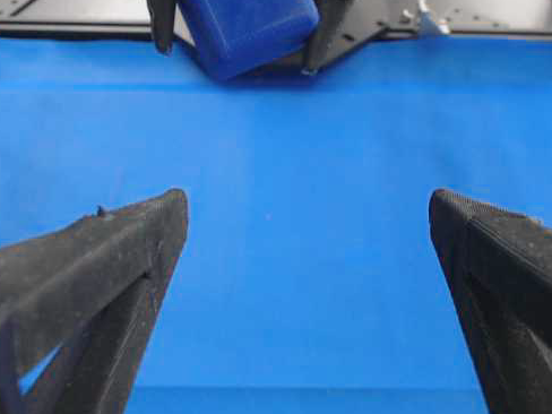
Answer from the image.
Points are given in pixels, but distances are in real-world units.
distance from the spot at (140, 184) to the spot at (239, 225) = 8.0 cm
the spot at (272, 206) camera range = 50.1 cm
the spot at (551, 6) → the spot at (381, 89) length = 22.4 cm
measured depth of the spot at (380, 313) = 44.4 cm
